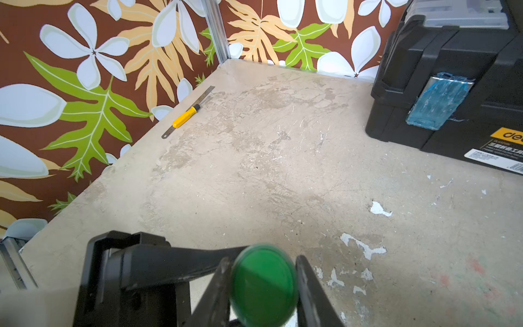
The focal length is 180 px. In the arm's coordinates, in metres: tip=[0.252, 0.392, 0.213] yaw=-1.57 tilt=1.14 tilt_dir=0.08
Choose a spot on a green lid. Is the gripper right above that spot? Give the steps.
Green lid: pixel (264, 292)
Where the gripper would land: (261, 267)
Gap right in the image: about 0.002 m
Gap up in the image: about -0.010 m
Image right, in the arm's axes = (cos(yaw), sin(yaw)) = (cos(-1.57), sin(-1.57)) = (0.001, -1.000)
Image up, in the arm's axes = (-sin(yaw), cos(yaw)) = (1.000, 0.001)
Move = gap right * image right + gap up * image up = 0.002 * (0.001, -1.000) + (-0.010) * (1.000, 0.001) = (-0.010, -0.002) m
New position = tip + move = (0.252, 0.392) + (-0.010, -0.002) = (0.242, 0.390) m
Distance to move = sqrt((-0.010)^2 + (-0.002)^2) = 0.010 m
Lined up (within 0.02 m)? 0.010 < 0.02, so yes
